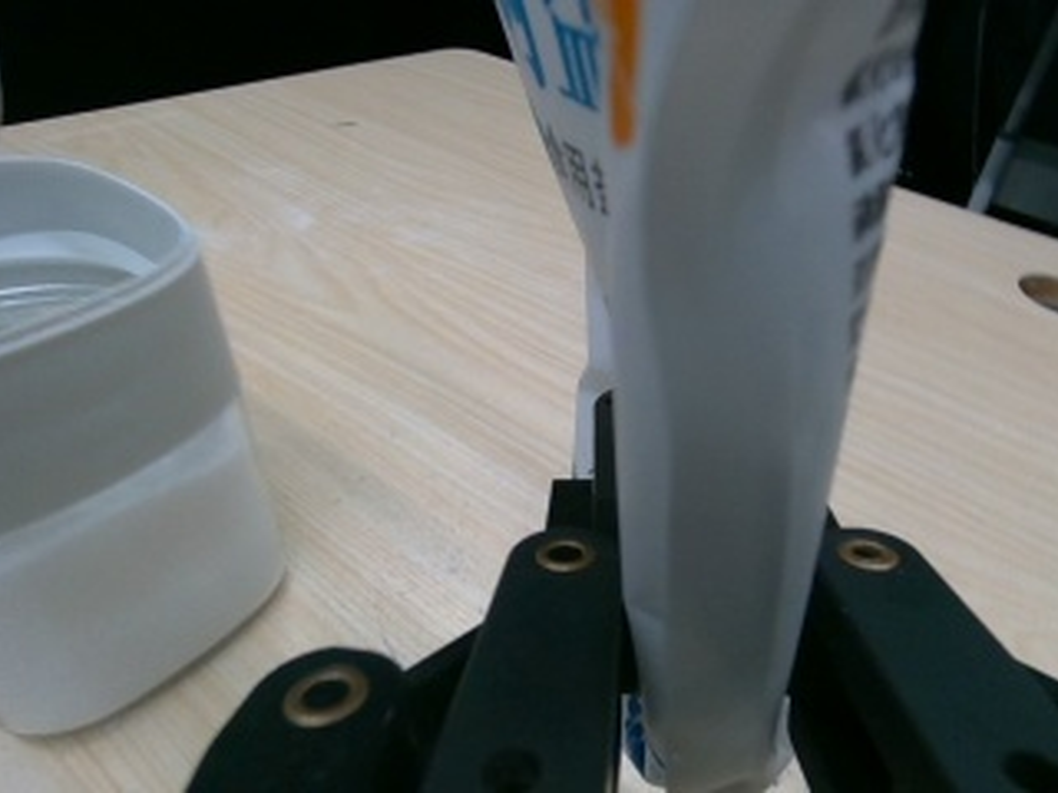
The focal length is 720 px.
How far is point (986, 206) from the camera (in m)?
1.50
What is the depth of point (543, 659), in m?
0.06
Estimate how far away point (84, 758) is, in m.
0.16
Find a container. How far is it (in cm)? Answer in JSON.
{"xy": [100, 560], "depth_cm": 14.3}
